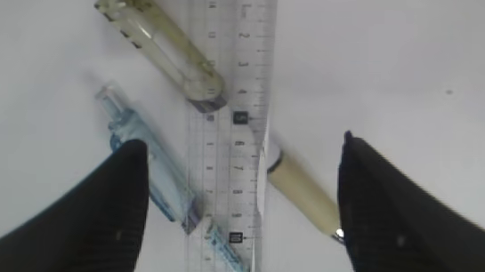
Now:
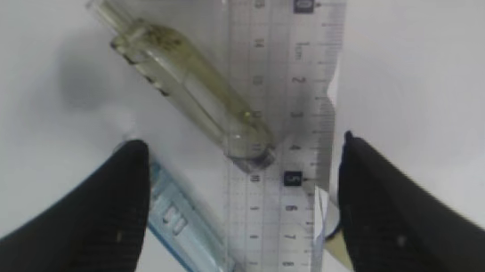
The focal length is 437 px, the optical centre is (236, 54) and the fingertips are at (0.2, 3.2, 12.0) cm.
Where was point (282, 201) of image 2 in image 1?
[232, 137]
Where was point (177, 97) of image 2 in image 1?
[147, 49]
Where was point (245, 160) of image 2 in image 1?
[202, 102]
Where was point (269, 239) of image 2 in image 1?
[222, 170]
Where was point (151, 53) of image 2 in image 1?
[127, 13]
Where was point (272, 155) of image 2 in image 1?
[224, 98]
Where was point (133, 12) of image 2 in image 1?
out of view
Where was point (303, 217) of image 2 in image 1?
[249, 151]
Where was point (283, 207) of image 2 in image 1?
[233, 142]
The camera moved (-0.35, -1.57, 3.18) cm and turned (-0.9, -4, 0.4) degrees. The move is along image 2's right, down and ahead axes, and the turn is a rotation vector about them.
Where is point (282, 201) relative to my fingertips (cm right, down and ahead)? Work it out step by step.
Match in image 1: (232, 137)
Lens distortion: small
Corrected for the turn = (232, 137) rotated by (0.9, 4, -0.4) degrees = (263, 130)
Disparity in y = 130 - 201 = -71 px
Pixels from centre = 130 - 54 = 76 px
Depth = (focal length * move down - pixels from centre * move ahead) / disparity = (437 * (-1.57) - 76 * 3.18) / (-71) = (-686.09 - 241.68) / (-71) = -927.77 / (-71) = 13.1 cm
Right of the camera = (x - centre x) * depth / focal length = (282 - 236) * 13.1 / 437 = 1.4 cm
Down from the camera = (y - centre y) * depth / focal length = (201 - 54) * 13.1 / 437 = 4.4 cm
Offset = (right, down, depth) - fingertips = (1.4, 4.4, 13.1) - (0.2, 3.2, 12.0) = (1.2, 1.2, 1.1) cm
Would the fingertips close on that exact spot? maybe
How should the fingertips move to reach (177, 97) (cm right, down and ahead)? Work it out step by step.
Match in image 1: (147, 49)
Lens distortion: small
Corrected for the turn = (147, 49) rotated by (0.9, 4, -0.4) degrees = (178, 43)
Disparity in y = 43 - 97 = -54 px
Pixels from centre = 43 - 54 = -11 px
Depth = (focal length * move down - pixels from centre * move ahead) / disparity = (437 * (-1.57) - (-11) * 3.18) / (-54) = (-686.09 - (-34.98)) / (-54) = -651.11 / (-54) = 12.1 cm
Right of the camera = (x - centre x) * depth / focal length = (177 - 236) * 12.1 / 437 = -1.6 cm
Down from the camera = (y - centre y) * depth / focal length = (97 - 54) * 12.1 / 437 = 1.2 cm
Offset = (right, down, depth) - fingertips = (-1.6, 1.2, 12.1) - (0.2, 3.2, 12.0) = (-1.8, -2.0, 0.1) cm
Would the fingertips close on that exact spot? no
